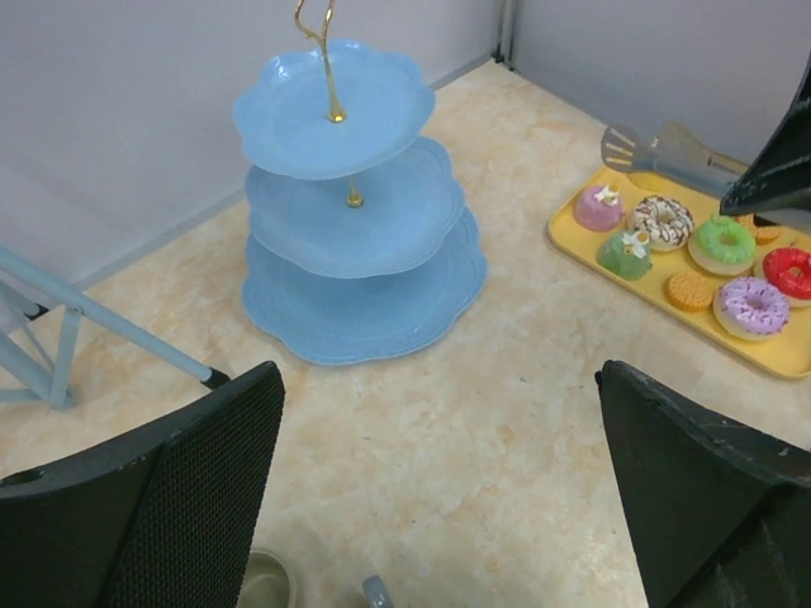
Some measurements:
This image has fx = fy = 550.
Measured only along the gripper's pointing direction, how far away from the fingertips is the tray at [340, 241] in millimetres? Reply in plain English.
280 mm more.
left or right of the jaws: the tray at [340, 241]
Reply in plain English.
Left.
